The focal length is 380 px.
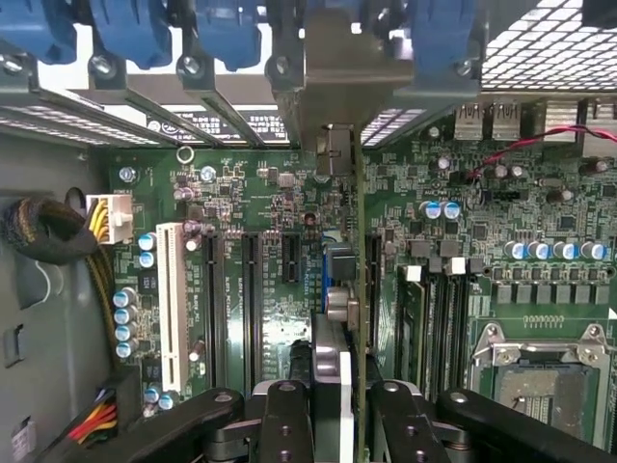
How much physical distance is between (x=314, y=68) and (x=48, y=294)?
141 mm

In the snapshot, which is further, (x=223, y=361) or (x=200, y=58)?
(x=223, y=361)

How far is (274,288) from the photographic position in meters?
0.201

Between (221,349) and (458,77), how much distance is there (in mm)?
172

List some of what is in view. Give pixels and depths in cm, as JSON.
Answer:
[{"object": "motherboard", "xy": [250, 281], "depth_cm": 19.9}]

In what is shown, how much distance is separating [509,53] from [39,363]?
210mm

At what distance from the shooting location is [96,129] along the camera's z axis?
13.9cm

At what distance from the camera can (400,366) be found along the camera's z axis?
0.204 metres

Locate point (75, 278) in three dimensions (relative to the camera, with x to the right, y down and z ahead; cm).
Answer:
(-11.1, 2.0, 18.1)

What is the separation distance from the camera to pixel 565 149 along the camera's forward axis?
0.174 metres

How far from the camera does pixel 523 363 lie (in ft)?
0.667

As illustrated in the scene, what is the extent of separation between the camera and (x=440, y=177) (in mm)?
195

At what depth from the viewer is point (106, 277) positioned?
19.5cm

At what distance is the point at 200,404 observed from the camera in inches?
3.70

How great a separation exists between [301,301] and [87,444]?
11.7cm

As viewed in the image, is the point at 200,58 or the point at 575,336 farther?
the point at 575,336

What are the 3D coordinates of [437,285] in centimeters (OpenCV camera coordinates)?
(6.8, 2.6, 19.8)
